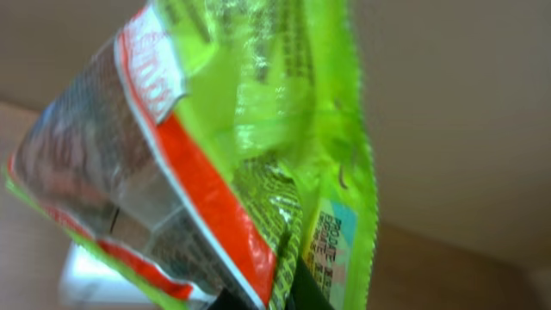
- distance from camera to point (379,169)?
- About 38.3 cm
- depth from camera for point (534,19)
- About 21.6 cm
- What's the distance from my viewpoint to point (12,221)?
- About 27.2 cm
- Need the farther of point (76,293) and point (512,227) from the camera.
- Point (512,227)
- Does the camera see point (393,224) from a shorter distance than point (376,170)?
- No
